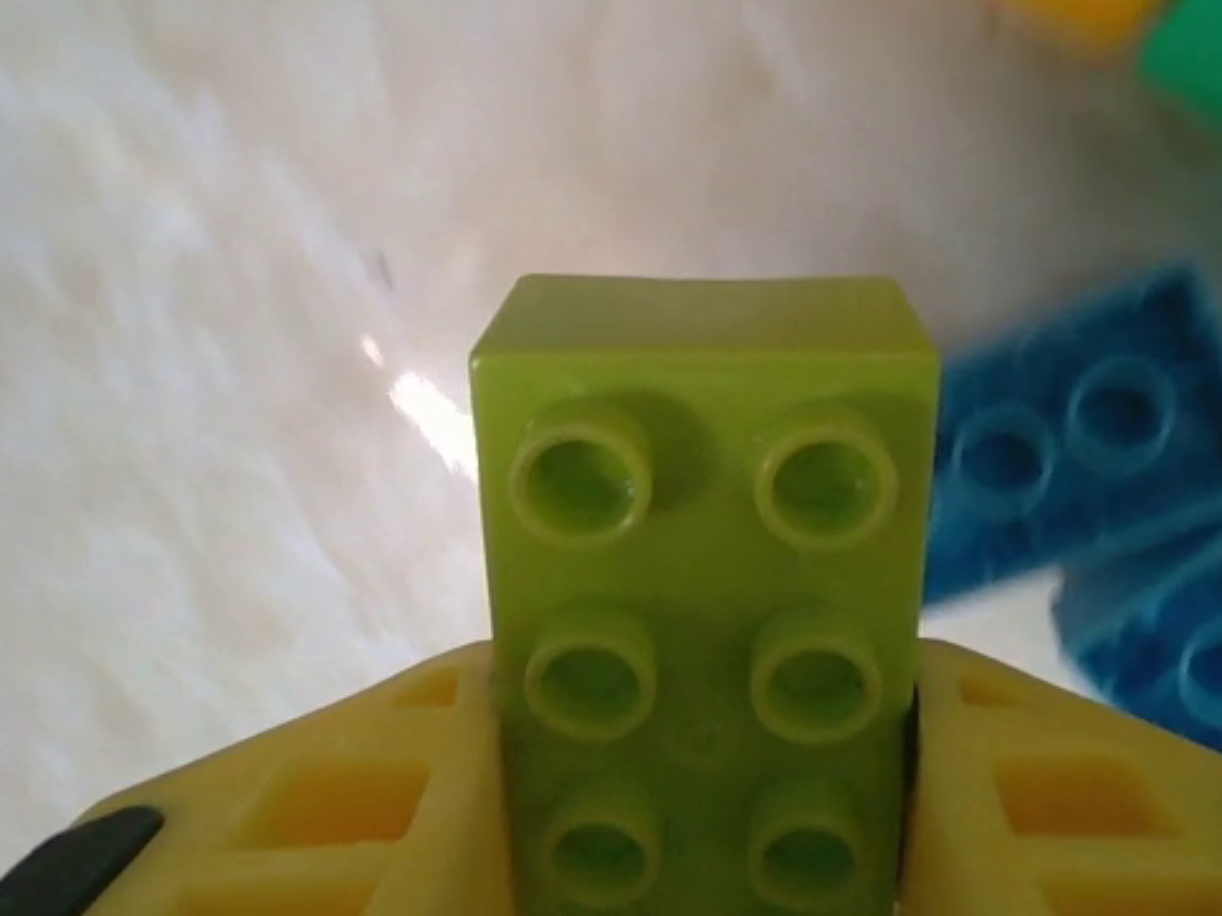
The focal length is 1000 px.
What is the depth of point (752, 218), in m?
0.160
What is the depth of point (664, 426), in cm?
7.1
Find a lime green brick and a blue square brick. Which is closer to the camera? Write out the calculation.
Lime green brick: at (707, 451), depth ≈ 7.1 cm
Blue square brick: at (1111, 428), depth ≈ 13.1 cm
Depths: 7.1 < 13.1
Closer: lime green brick
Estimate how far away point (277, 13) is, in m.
0.175
